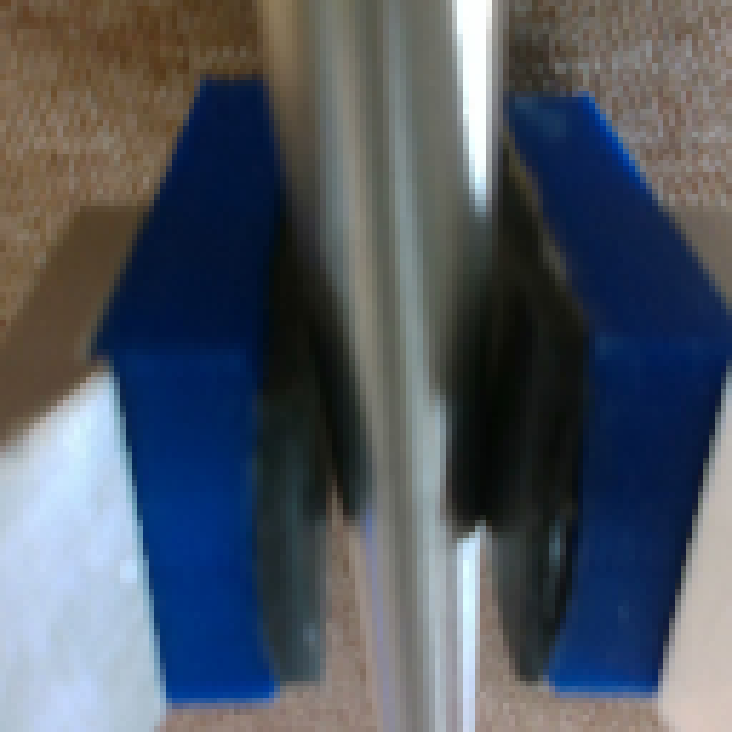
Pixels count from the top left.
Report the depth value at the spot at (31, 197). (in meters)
0.299 m
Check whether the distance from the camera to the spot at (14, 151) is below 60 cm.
Yes
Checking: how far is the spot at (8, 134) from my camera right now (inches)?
11.2 in
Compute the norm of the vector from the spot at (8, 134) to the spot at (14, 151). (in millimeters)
6 mm
